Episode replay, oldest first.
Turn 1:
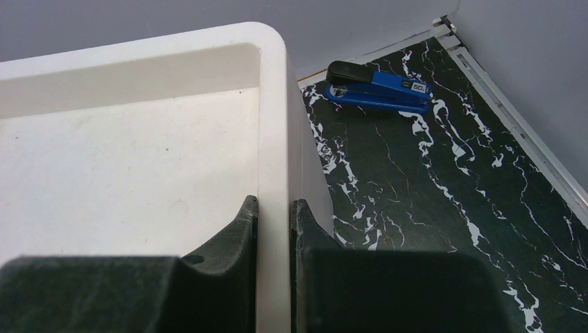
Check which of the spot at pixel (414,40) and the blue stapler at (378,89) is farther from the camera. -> The spot at pixel (414,40)
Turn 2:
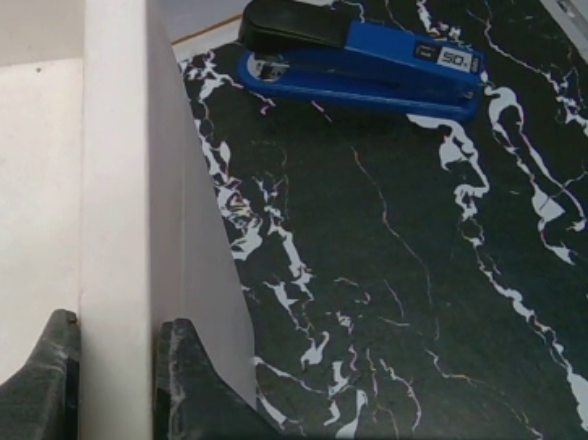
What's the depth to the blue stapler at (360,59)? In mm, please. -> Around 444 millimetres
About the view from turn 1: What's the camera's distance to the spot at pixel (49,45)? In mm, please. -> Around 339 millimetres
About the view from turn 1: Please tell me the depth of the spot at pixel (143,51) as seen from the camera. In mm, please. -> Around 177 millimetres
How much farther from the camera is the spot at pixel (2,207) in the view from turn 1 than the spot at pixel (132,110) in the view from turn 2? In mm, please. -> 63 millimetres
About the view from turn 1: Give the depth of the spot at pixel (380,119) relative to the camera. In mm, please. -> Around 448 millimetres
